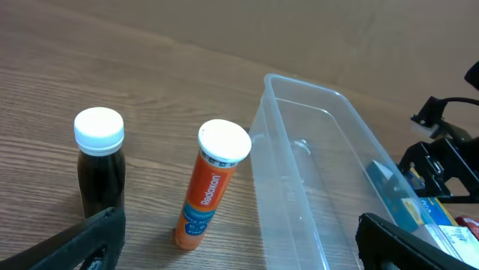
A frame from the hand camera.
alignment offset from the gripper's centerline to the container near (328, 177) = right 13.3 centimeters / down 14.6 centimeters
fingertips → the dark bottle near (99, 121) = 12.0 centimeters
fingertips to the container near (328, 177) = 30.5 centimeters
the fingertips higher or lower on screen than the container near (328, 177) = lower
